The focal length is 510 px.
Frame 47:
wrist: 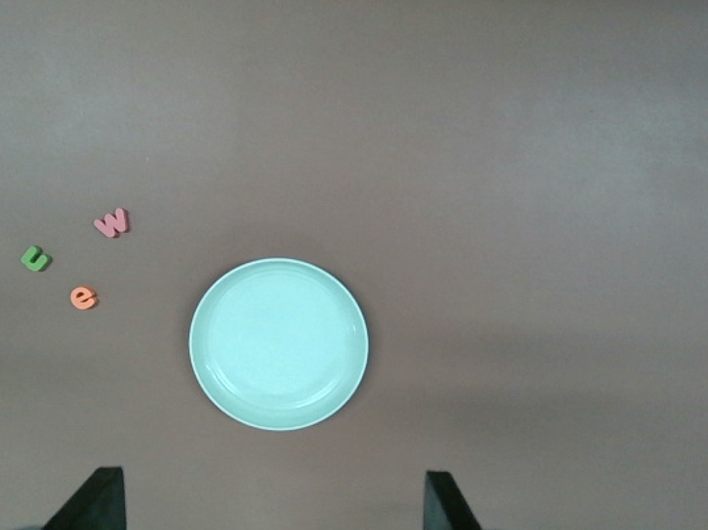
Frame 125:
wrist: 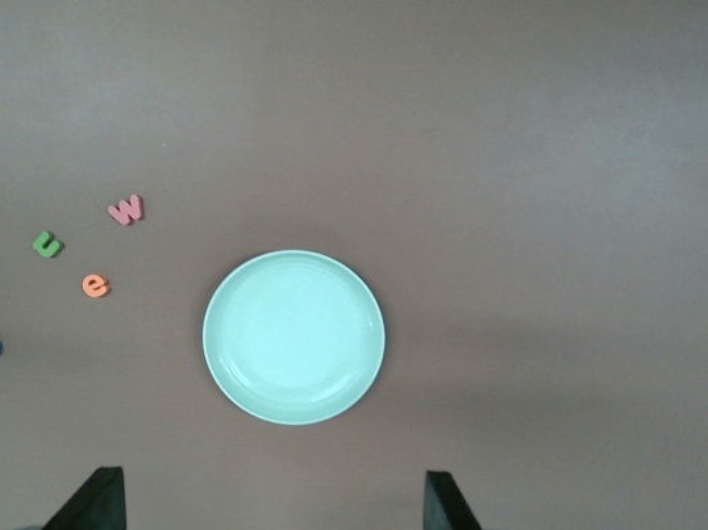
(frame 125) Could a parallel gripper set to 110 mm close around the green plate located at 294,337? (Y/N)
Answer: N
